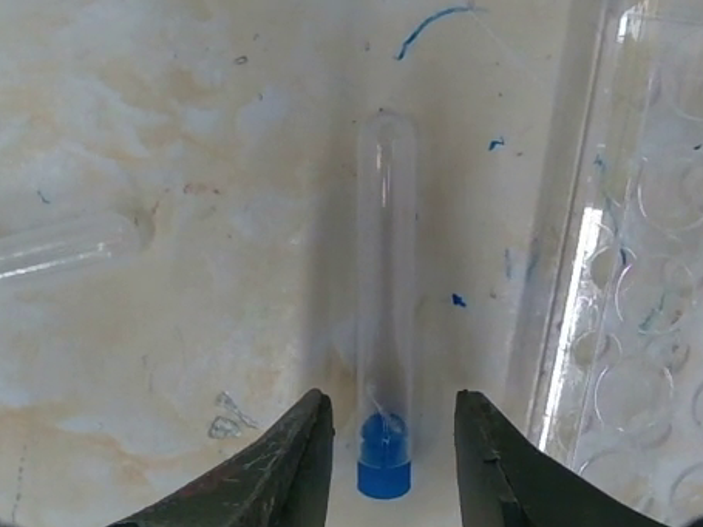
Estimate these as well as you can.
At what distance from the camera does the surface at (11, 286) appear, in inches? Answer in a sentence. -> From where the picture was taken, the surface at (11, 286) is about 6.3 in away.
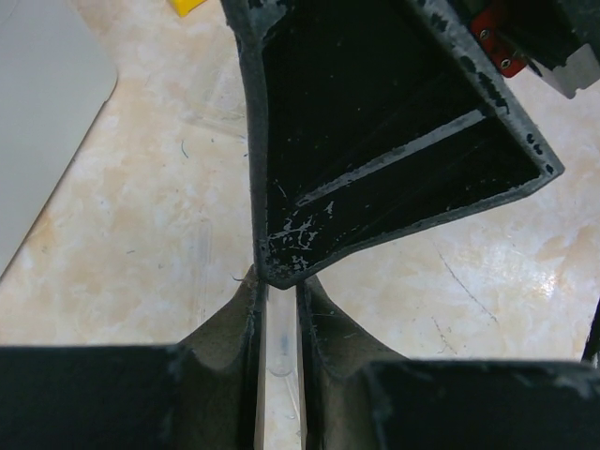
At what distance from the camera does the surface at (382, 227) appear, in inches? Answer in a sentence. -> From where the picture was taken, the surface at (382, 227) is about 4.1 in away.
